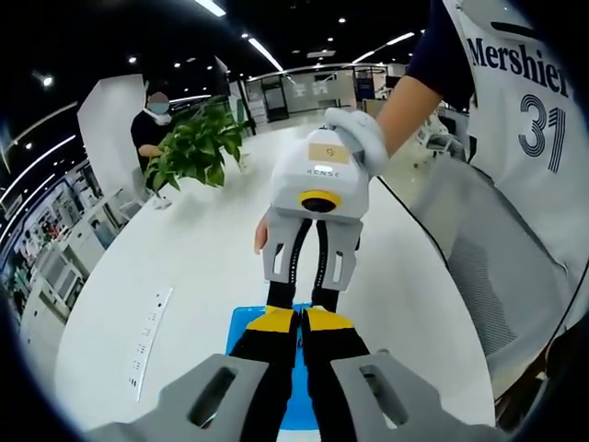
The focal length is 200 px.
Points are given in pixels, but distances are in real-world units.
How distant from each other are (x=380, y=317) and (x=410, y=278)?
0.306 feet

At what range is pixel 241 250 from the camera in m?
0.426

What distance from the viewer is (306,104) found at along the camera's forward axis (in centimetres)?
566.6

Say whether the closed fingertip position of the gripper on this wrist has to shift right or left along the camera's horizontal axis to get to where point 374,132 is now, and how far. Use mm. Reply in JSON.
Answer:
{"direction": "right", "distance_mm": 50}

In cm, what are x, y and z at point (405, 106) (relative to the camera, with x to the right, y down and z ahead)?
(14.9, -16.2, 20.6)

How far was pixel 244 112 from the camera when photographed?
1.584 metres

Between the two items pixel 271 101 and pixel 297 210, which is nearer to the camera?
pixel 297 210

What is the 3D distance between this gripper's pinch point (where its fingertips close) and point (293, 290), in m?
0.046

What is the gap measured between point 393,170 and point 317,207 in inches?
110.59

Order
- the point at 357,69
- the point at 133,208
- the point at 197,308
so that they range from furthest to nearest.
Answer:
the point at 357,69, the point at 133,208, the point at 197,308

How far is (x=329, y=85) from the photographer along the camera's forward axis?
16.999 ft

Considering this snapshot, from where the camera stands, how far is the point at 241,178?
0.802 meters

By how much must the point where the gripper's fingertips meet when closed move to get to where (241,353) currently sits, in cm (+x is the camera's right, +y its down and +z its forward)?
(-2.6, -0.8, -5.5)

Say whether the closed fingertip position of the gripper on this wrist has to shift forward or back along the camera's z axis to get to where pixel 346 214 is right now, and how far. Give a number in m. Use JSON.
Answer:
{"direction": "forward", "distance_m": 0.026}

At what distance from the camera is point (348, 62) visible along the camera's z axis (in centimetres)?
454.2

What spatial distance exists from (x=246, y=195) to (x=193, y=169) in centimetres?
20.4

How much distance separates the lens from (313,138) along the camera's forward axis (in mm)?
123

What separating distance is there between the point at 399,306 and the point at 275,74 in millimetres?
6998

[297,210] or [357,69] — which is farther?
[357,69]

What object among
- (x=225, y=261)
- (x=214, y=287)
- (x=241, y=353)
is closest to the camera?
(x=241, y=353)

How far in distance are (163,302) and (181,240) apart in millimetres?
219

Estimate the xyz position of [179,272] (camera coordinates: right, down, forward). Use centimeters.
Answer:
(-28.7, 12.0, 39.8)

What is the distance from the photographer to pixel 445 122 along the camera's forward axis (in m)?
2.760

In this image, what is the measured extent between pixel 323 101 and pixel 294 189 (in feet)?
22.341

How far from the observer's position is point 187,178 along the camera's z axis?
1.028 m

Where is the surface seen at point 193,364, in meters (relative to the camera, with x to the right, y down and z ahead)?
(-0.169, 0.229, 0.217)

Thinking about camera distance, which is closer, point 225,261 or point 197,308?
point 197,308
